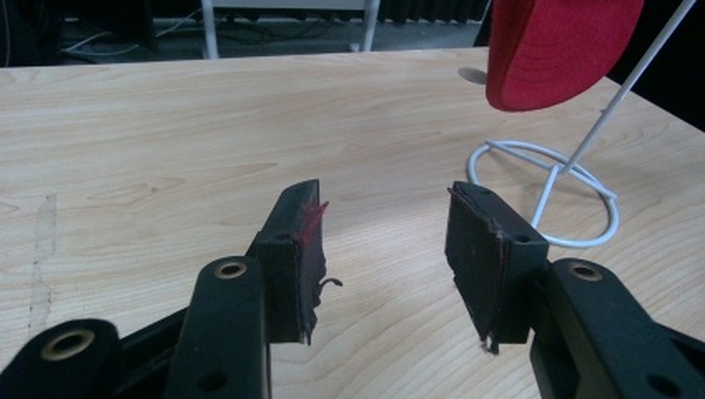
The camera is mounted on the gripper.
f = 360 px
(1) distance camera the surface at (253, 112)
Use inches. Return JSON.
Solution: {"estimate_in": 13.7}
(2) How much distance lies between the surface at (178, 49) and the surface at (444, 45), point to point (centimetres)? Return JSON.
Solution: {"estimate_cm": 151.7}
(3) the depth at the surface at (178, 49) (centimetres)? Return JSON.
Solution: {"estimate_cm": 164.1}
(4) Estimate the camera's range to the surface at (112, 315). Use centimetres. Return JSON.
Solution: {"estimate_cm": 19.3}
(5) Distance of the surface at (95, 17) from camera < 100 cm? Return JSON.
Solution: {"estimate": false}
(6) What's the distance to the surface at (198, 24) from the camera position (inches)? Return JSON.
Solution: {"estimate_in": 70.9}
